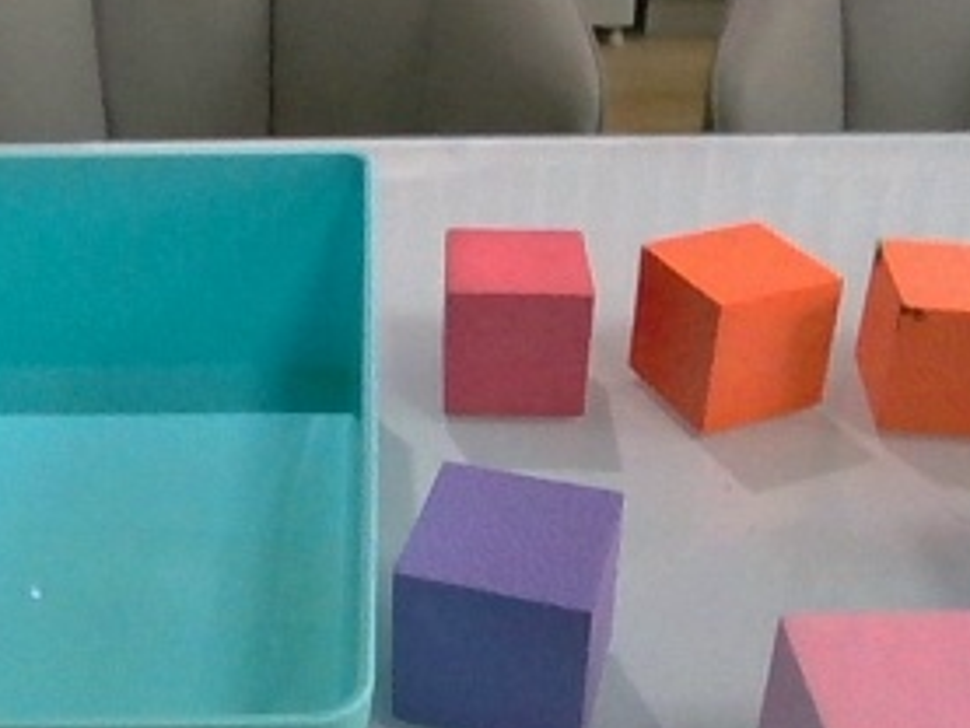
[request] Edge to edge, how wide is the orange block at <730, 302>? Reply in plain English.
[reply] It measures about 3.1 inches.
